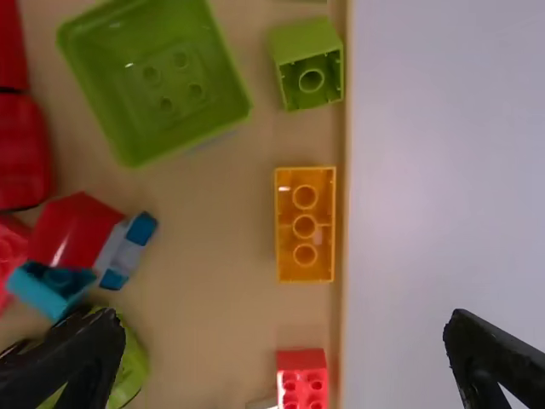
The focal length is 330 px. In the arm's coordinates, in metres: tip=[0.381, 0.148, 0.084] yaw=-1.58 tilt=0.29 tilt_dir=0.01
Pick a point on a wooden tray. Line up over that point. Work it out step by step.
Wooden tray: at (213, 273)
Where the gripper would land: (282, 245)
Gap right in the picture ≈ -0.043 m
Gap up in the picture ≈ -0.024 m
Picture right, in the arm's axes = (cos(yaw), sin(yaw)) = (cos(-1.58), sin(-1.58)) = (-0.009, -1.000)
Picture up, in the arm's axes = (-sin(yaw), cos(yaw)) = (1.000, -0.009)
Move = gap right * picture right + gap up * picture up = -0.043 * (-0.009, -1.000) + (-0.024) * (1.000, -0.009) = (-0.024, 0.043) m
Target = tip + move = (0.381, 0.148) + (-0.024, 0.043) = (0.357, 0.191) m
Distance to move = sqrt((-0.024)^2 + 0.043^2) = 0.049 m
Lined up before moving (within 0.02 m)? 0.049 >= 0.02, so no
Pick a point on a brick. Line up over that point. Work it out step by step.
Brick: at (306, 225)
Where the gripper would land: (282, 245)
Gap right in the picture ≈ 0.013 m
Gap up in the picture ≈ 0.011 m
Picture right, in the arm's axes = (cos(yaw), sin(yaw)) = (cos(-1.58), sin(-1.58)) = (-0.009, -1.000)
Picture up, in the arm's axes = (-sin(yaw), cos(yaw)) = (1.000, -0.009)
Move = gap right * picture right + gap up * picture up = 0.013 * (-0.009, -1.000) + 0.011 * (1.000, -0.009) = (0.011, -0.013) m
Target = tip + move = (0.381, 0.148) + (0.011, -0.013) = (0.392, 0.135) m
Distance to move = sqrt(0.011^2 + (-0.013)^2) = 0.017 m
Lined up before moving (within 0.02 m)? 0.017 < 0.02, so yes
